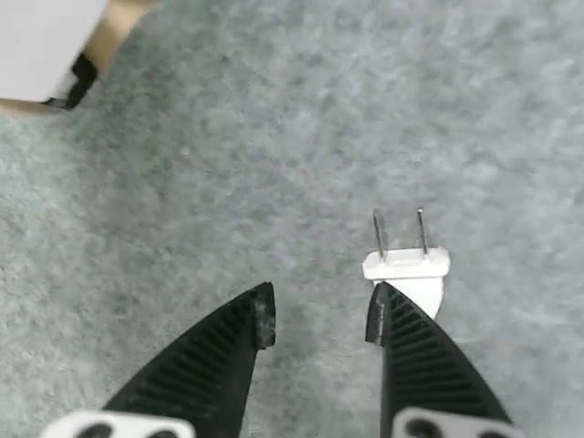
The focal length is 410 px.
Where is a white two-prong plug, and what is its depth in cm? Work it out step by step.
Position in the image: (416, 271)
Edges: (373, 252), (449, 268)
Apparent size = √((449 - 373)² + (268 - 252)²) = 78 px
Physical size ≈ 2.3 cm
Distance = focal length × physical size / apparent size = 410 × 2.3 / 78 = 12.1 cm
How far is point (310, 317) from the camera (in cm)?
14.0
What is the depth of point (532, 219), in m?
0.114
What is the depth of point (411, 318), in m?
0.104
